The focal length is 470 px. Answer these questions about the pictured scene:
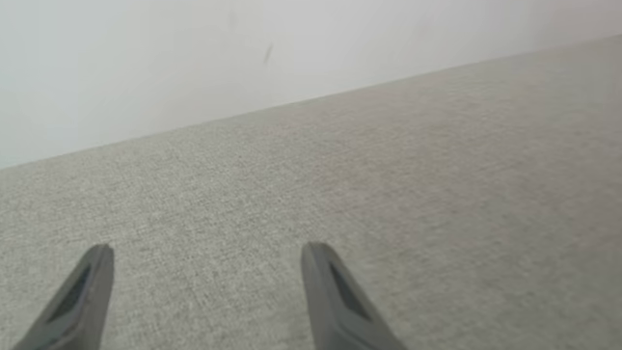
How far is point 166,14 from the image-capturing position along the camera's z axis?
16.84 inches

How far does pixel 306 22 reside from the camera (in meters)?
0.504

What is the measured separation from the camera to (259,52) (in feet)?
1.606

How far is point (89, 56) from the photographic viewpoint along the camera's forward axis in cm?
40.4

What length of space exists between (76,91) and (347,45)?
28.3 cm

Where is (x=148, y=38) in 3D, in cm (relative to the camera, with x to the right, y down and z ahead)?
(-14.5, -12.5, 42.7)

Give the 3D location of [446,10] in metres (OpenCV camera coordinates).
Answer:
(0.142, -0.177, 0.586)

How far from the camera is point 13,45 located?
14.46 inches

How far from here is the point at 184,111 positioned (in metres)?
0.470

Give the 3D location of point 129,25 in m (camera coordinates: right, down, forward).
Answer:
(-0.159, -0.134, 0.414)

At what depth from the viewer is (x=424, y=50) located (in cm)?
59.4

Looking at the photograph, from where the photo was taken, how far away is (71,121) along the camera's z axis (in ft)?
1.358

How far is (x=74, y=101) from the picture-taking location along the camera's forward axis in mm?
410
